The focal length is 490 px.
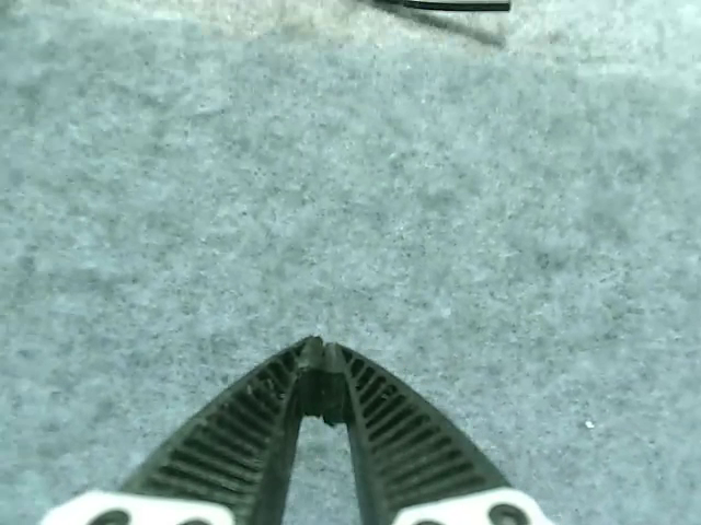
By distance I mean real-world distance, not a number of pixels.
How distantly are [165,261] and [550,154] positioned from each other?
125 millimetres

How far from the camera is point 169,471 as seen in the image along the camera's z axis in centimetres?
8.1

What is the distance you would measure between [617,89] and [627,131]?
1.5 centimetres

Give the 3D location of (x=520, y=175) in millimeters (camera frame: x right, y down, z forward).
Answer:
(50, -28, 158)

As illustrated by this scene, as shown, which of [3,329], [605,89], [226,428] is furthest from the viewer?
[605,89]

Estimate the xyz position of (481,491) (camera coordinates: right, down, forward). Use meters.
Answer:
(0.019, 0.037, 0.080)

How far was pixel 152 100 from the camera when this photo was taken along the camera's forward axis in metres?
0.155

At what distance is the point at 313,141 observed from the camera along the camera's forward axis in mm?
156

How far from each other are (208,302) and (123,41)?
0.089m

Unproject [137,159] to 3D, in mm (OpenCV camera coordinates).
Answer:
(-69, -32, 152)

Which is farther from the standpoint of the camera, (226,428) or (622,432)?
(622,432)

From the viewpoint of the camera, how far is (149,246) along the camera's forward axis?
0.485 feet

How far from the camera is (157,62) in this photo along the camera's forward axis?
15.7 centimetres

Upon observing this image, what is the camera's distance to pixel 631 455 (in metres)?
0.145

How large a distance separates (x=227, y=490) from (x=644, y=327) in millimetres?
131

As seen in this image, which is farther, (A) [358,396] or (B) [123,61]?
(B) [123,61]

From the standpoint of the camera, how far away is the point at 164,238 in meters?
0.149

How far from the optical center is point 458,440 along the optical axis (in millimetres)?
91

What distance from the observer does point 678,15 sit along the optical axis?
171 mm

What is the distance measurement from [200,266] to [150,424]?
47 mm

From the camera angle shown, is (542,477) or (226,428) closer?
(226,428)

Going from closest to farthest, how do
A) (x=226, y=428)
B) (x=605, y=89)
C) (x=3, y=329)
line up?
(x=226, y=428) → (x=3, y=329) → (x=605, y=89)

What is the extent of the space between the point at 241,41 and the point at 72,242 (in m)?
0.082
